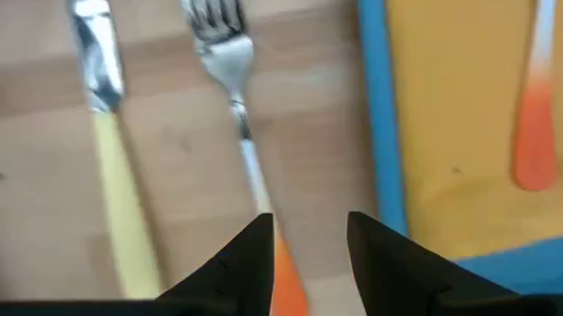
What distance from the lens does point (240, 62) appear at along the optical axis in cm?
16.1

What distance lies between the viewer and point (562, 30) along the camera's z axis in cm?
15.2

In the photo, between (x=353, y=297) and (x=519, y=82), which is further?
(x=353, y=297)

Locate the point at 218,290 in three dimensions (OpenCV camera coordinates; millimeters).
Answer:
(-11, 24, 59)

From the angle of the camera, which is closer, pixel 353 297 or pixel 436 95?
pixel 436 95

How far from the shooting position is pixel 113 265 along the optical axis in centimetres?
18.3

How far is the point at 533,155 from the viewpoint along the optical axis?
16.3cm

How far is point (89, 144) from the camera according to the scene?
0.546 ft

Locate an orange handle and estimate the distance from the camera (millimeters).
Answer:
(286, 285), 186 millimeters

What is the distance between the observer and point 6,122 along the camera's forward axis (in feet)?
0.542

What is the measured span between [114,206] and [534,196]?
21.7cm

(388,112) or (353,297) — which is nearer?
(388,112)

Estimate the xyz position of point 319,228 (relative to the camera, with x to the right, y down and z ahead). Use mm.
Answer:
(20, 38, 179)

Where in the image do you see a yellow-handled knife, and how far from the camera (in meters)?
(115, 191), 0.173 meters

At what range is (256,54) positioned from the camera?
0.529 ft

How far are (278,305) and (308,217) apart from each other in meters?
0.056

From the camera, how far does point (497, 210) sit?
0.170 metres

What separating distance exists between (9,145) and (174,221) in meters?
0.091

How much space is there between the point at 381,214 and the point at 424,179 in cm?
2.7
